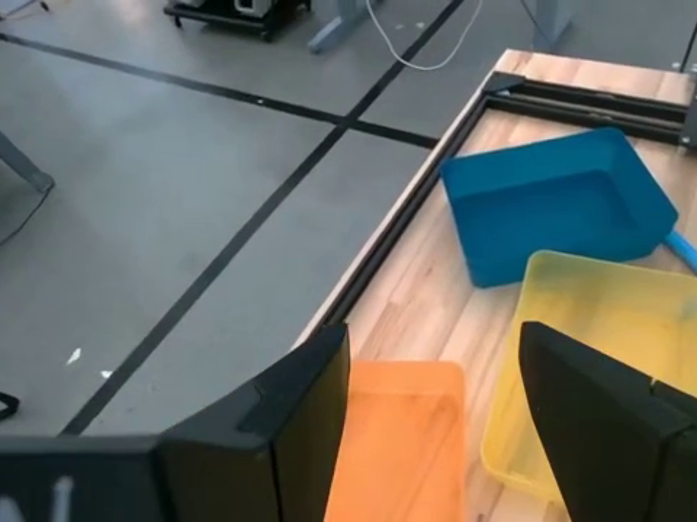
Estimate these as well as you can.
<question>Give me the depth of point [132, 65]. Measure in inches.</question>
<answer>Roughly 125.6 in.</answer>
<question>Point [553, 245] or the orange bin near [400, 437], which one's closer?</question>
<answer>The orange bin near [400, 437].</answer>
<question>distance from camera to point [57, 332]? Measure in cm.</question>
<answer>Roughly 190.3 cm.</answer>
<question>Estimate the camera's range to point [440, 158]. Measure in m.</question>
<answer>Roughly 0.737 m.</answer>
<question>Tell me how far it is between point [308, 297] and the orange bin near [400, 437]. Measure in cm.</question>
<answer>Roughly 125.1 cm.</answer>
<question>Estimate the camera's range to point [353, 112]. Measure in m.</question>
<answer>Roughly 2.380 m.</answer>
